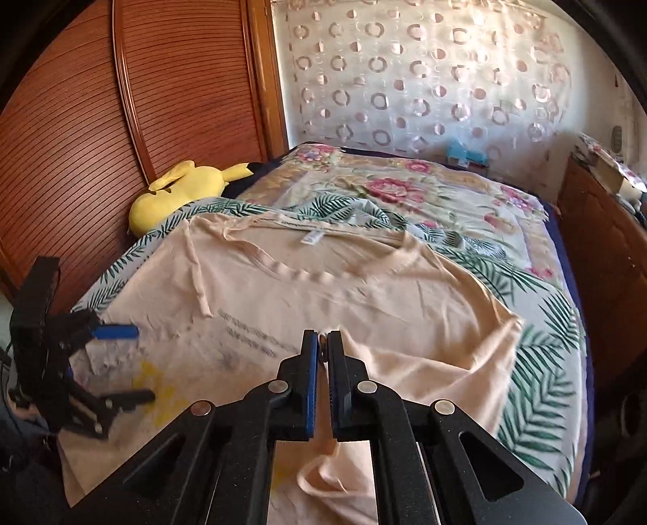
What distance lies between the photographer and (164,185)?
716mm

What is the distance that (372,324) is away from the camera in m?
0.230

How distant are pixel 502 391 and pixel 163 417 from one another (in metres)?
0.284

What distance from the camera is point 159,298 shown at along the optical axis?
258mm

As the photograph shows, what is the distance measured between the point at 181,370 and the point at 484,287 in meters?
0.308

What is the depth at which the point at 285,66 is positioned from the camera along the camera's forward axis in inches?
62.12

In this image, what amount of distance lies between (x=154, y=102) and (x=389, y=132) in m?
1.657

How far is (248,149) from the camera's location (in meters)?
1.151

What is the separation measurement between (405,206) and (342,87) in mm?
1424

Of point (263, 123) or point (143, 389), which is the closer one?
point (143, 389)

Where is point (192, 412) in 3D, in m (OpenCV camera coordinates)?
(-0.038, 0.040, 0.058)

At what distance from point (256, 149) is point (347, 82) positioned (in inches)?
41.28

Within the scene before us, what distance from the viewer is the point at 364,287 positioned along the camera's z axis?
0.261 m

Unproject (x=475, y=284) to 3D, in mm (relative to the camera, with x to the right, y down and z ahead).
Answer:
(162, 10, 229)

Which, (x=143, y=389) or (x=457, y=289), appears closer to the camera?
(x=143, y=389)

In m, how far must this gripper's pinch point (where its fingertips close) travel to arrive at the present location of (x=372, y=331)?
0.107

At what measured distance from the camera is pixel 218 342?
0.216 metres

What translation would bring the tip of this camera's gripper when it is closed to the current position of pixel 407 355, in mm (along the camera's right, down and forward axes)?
(69, 30, 61)

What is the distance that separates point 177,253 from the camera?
31.5 centimetres

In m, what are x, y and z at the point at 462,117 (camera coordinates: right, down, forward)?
(1.012, -1.142, 1.326)

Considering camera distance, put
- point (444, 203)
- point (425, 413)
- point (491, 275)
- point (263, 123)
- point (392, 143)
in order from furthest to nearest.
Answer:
point (392, 143)
point (263, 123)
point (444, 203)
point (491, 275)
point (425, 413)

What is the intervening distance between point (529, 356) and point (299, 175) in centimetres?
114.9

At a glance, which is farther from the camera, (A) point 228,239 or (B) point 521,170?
(B) point 521,170

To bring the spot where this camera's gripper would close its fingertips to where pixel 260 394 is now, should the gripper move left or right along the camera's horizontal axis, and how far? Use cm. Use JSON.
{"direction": "left", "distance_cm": 2.0}

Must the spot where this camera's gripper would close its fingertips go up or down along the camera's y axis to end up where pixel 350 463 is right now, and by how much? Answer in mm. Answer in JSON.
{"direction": "down", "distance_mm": 86}

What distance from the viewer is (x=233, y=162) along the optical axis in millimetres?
1089

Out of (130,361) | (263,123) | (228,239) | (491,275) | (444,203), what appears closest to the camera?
(130,361)
